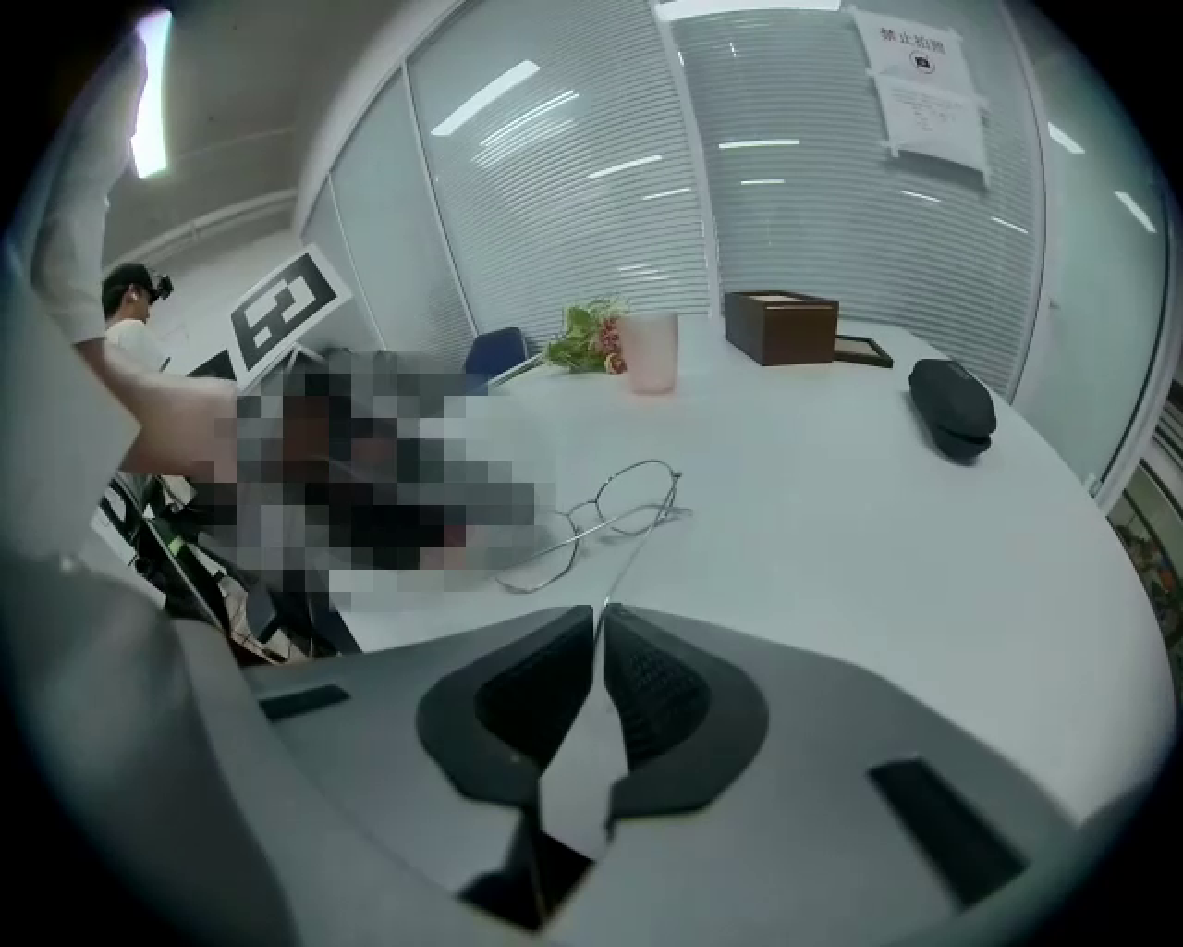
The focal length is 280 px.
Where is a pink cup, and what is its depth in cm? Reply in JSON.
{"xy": [647, 337], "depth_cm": 30.4}
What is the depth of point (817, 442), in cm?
21.2
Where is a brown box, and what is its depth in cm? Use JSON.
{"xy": [779, 326], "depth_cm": 33.8}
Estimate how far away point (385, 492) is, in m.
0.10
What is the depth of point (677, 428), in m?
0.28
